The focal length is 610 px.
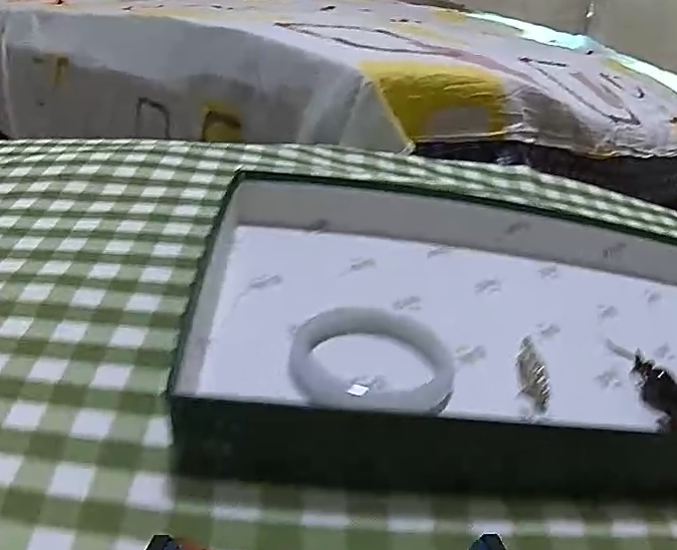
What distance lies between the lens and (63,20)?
3.675ft

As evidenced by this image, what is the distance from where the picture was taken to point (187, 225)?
1.201 ft

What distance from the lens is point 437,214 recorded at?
37.4 cm

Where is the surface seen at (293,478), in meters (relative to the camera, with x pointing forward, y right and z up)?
(0.197, -0.015, -0.068)

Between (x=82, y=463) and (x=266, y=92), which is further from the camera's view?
(x=266, y=92)

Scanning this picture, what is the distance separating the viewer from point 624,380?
28.1 centimetres

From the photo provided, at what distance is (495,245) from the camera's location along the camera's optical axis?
382mm

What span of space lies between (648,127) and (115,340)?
117.1 centimetres

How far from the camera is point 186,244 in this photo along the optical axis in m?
0.344

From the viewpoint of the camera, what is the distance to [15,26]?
1.339 metres

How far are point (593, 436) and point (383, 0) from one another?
7.348 feet

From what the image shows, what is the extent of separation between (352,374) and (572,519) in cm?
10.7

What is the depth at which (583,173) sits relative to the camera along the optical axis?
0.933m

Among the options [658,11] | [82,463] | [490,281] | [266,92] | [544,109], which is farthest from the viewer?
[658,11]

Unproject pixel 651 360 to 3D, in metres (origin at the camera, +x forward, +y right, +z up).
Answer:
(0.289, 0.163, -0.038)

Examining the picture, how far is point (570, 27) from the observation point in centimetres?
175.4

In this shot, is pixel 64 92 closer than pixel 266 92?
No

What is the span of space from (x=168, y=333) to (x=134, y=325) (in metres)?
0.017

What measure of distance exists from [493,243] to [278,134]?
362 millimetres

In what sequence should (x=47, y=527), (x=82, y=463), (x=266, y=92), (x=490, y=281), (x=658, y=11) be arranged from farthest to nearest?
(x=658, y=11) > (x=266, y=92) > (x=490, y=281) > (x=82, y=463) > (x=47, y=527)

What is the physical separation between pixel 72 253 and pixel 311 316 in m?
0.143

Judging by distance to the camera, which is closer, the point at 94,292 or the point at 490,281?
the point at 94,292

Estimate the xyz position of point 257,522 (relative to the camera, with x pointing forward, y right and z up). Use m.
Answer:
(0.181, -0.026, -0.077)
